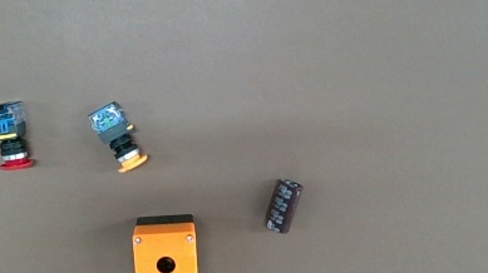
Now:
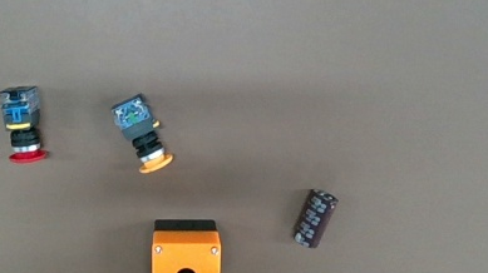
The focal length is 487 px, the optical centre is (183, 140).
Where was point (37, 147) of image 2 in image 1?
[24, 155]
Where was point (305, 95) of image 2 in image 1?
[263, 93]
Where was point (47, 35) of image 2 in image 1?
[28, 54]
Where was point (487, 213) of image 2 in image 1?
[442, 191]
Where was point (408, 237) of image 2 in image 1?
[372, 218]
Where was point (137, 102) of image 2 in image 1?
[111, 108]
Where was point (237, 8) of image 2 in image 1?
[195, 19]
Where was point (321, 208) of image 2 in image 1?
[288, 195]
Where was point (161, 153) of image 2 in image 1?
[136, 153]
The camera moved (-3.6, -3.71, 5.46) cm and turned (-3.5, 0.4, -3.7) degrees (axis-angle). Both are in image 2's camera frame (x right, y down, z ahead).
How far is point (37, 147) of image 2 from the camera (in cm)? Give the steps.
In image 1: (24, 155)
Lens distortion: small
Without the rotation = (24, 155) rotated by (3.5, -0.4, 3.7) degrees = (20, 115)
Parallax in y = 115 - 147 = -32 px
Pixels from centre = 115 - 140 = -25 px
Depth = (focal length * move down - pixels from centre * move ahead) / parallax = (487 * (-3.71) - (-25) * 5.46) / (-32) = (-1806.77 - (-136.5)) / (-32) = -1670.27 / (-32) = 52.2 cm
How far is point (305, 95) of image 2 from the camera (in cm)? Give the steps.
In image 1: (263, 93)
Lens distortion: small
Without the rotation = (263, 93) rotated by (3.5, -0.4, 3.7) degrees = (264, 68)
Parallax in x = 264 - 305 = -41 px
Pixels from centre = 264 - 183 = 81 px
Depth = (focal length * move right - pixels from centre * move ahead) / parallax = (487 * (-3.6) - 81 * 5.46) / (-41) = (-1753.2 - 442.26) / (-41) = -2195.46 / (-41) = 53.5 cm
